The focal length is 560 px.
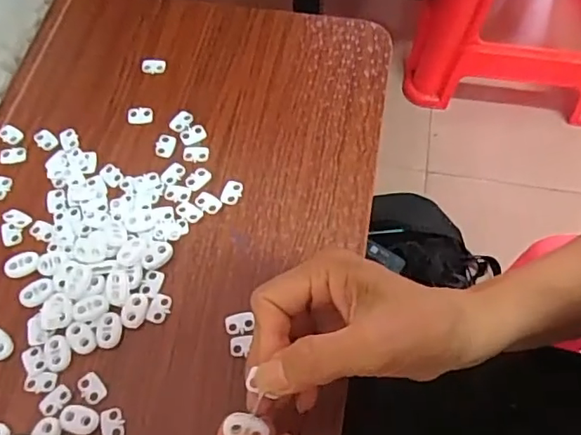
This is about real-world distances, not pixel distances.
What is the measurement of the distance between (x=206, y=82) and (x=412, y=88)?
2.368ft

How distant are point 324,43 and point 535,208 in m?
0.67

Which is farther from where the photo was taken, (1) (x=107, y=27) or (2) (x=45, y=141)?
(1) (x=107, y=27)

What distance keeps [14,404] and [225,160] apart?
0.691ft

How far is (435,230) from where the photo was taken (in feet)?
2.98

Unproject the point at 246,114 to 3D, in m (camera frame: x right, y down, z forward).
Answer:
(-0.035, -0.081, 0.442)

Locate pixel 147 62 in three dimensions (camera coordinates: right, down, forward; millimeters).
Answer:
(-116, -127, 463)

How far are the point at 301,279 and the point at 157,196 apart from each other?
0.530 feet

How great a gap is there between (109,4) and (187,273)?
274 millimetres

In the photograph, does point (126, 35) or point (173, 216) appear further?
point (126, 35)

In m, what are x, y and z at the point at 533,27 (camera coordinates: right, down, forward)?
(0.573, -0.447, 1.319)

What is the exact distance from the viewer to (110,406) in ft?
1.12

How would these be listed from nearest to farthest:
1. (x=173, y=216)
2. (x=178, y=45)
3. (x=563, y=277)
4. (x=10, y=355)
(x=563, y=277) → (x=10, y=355) → (x=173, y=216) → (x=178, y=45)

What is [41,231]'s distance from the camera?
396mm

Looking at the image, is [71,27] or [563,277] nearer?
[563,277]

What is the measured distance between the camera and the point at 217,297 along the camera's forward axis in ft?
1.22

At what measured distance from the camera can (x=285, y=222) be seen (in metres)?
0.40

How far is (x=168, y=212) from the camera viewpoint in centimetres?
39.9

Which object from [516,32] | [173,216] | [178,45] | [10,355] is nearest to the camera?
[10,355]

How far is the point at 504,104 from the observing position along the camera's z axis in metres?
1.10

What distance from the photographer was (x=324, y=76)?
1.511 ft

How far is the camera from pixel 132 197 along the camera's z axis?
1.329 ft

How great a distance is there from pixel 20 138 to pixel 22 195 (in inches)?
2.07
